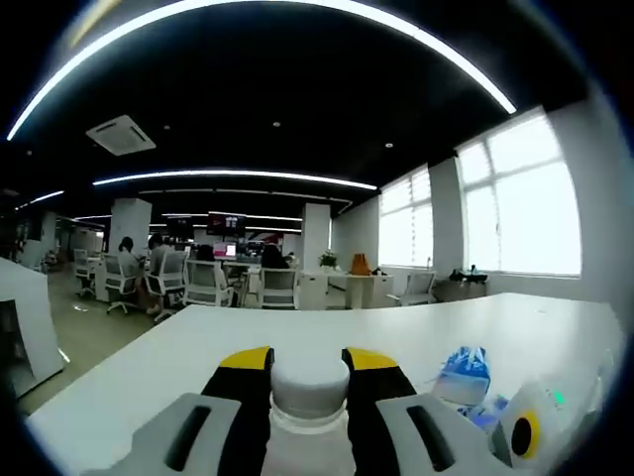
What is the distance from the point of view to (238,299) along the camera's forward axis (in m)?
3.545

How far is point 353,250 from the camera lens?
592.5 cm

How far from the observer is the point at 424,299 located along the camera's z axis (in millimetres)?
2368

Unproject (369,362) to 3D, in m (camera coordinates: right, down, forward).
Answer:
(0.025, 0.052, 0.086)

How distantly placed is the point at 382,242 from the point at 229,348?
510.6cm

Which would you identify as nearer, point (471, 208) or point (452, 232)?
point (471, 208)

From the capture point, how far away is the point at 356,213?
608.1 cm

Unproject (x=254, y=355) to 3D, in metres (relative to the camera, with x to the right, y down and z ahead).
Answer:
(-0.030, 0.051, 0.092)

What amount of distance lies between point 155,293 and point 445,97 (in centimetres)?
470.1

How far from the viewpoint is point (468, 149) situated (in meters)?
2.363

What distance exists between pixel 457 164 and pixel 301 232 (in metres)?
4.078

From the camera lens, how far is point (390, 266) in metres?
4.543

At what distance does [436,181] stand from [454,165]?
0.537 metres

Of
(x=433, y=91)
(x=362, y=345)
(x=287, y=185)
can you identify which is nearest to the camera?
(x=362, y=345)

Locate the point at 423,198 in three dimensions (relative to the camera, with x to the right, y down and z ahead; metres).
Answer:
(2.144, -1.024, 3.643)

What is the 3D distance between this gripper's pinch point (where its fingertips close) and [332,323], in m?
0.628

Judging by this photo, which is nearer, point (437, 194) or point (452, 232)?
point (452, 232)

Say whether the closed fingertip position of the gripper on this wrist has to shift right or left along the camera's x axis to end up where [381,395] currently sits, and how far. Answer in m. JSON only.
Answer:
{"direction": "right", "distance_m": 0.027}

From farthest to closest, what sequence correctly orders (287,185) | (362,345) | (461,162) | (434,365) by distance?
(287,185) → (461,162) → (362,345) → (434,365)

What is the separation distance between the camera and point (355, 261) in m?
3.984

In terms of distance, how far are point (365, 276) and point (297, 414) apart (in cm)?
350.4

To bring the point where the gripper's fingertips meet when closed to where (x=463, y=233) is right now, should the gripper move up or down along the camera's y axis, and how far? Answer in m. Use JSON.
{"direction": "up", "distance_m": 0.312}

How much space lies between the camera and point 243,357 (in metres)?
0.089

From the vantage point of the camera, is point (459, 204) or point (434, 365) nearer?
point (434, 365)

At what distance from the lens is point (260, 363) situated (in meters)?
0.085

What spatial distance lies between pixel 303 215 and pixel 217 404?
5.542m

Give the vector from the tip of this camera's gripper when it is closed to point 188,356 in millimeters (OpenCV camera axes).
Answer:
(-267, 176, 228)
